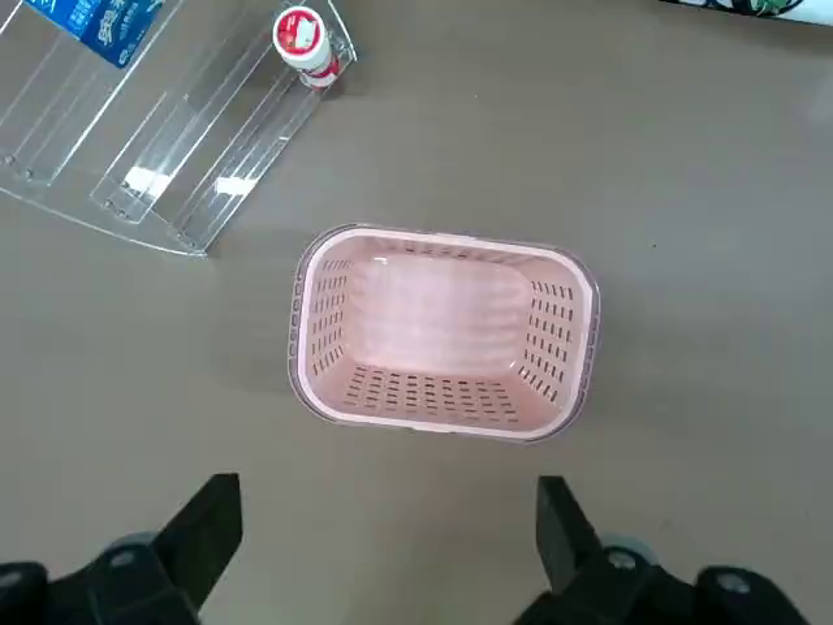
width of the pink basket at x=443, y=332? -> 19.9 cm
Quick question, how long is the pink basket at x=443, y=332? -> 29.7 cm
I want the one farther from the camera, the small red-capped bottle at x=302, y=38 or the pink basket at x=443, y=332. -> The pink basket
